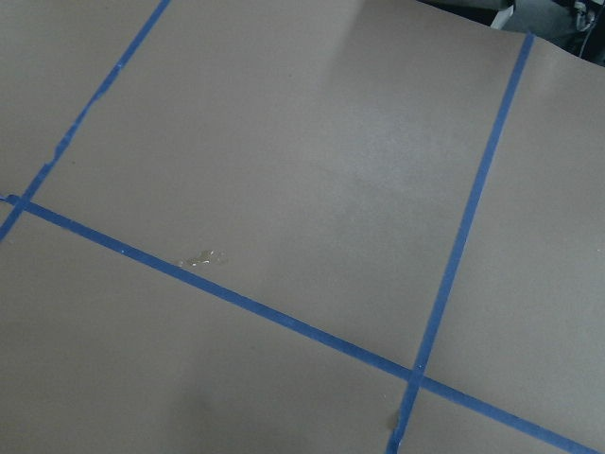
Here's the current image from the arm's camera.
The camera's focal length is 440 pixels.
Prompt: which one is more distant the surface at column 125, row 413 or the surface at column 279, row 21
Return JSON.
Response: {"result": "surface at column 279, row 21"}

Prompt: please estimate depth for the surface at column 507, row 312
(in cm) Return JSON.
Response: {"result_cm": 39.8}

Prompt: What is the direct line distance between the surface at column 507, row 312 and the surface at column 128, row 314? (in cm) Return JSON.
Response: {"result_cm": 34.1}

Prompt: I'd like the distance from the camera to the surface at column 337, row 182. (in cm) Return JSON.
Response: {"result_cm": 43.6}

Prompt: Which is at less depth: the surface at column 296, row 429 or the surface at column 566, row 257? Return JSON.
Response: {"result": "surface at column 296, row 429"}

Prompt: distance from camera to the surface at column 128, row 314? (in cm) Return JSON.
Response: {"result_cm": 38.8}

